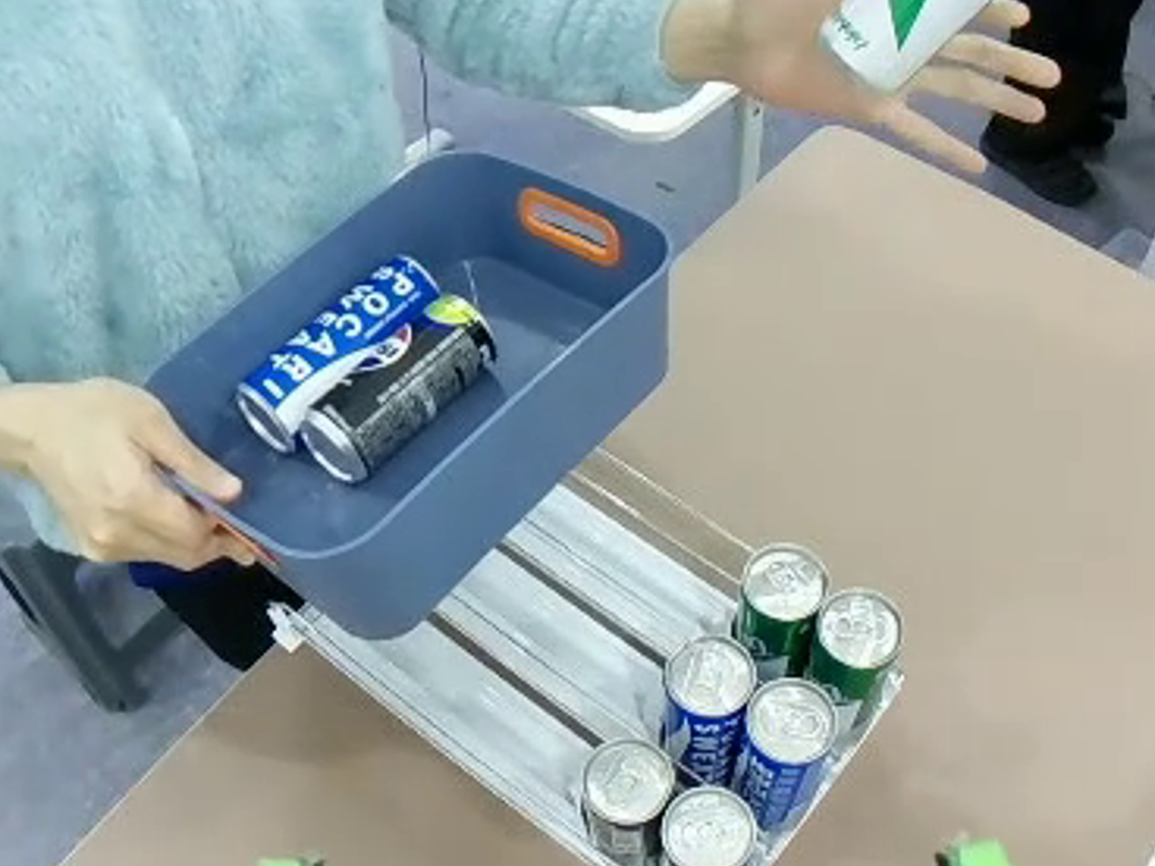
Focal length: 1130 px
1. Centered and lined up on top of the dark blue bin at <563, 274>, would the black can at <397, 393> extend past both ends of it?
No
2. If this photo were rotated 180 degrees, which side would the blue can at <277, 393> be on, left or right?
Right
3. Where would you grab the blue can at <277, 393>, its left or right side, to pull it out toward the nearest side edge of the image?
Left
